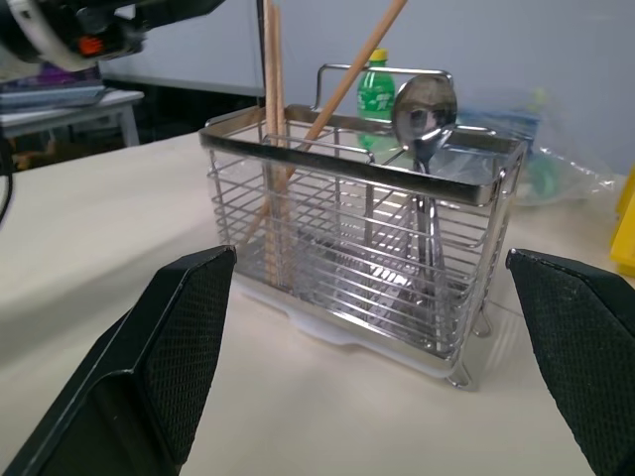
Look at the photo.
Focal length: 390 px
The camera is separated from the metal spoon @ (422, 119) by 25.1 centimetres.
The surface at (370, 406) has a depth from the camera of 24.9 centimetres.
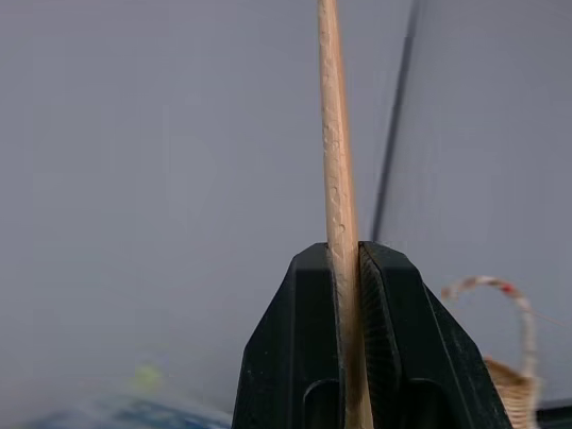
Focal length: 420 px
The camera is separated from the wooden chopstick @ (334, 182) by 9.8 centimetres.
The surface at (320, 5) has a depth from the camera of 11.6 centimetres.
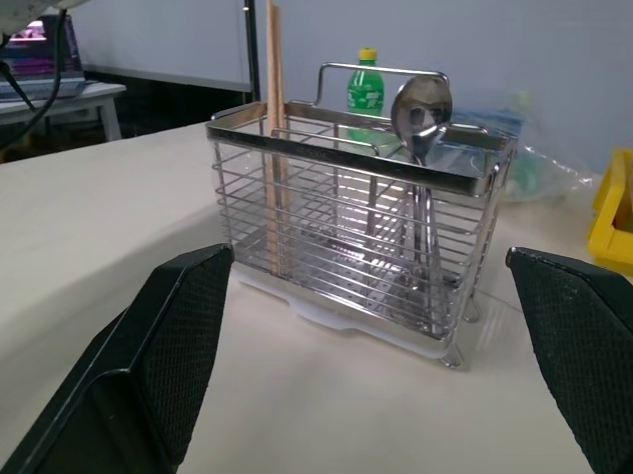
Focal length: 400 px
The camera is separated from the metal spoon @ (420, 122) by 27.1 centimetres.
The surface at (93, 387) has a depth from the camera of 5.5 centimetres.
